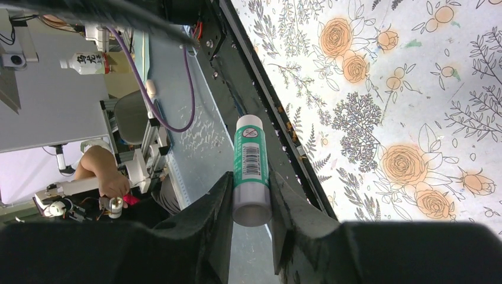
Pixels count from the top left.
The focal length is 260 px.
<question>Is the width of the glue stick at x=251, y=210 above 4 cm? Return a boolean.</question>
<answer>false</answer>
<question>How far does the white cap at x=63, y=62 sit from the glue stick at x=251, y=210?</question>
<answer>about 99.0 cm</answer>
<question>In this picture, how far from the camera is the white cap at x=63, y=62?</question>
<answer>about 82.8 cm</answer>
